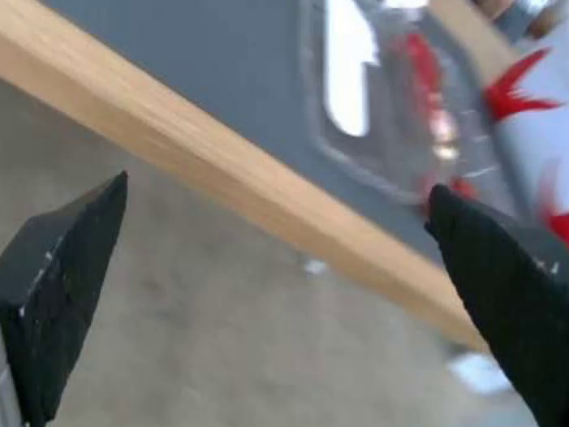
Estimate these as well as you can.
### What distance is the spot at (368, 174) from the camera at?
11.7 in.

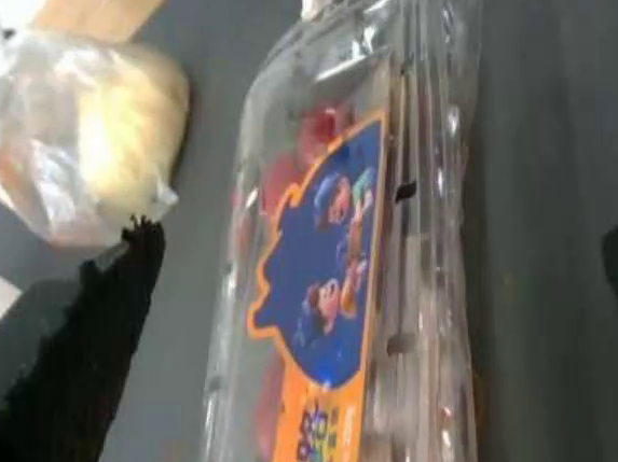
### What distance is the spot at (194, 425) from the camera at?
9.5 in.

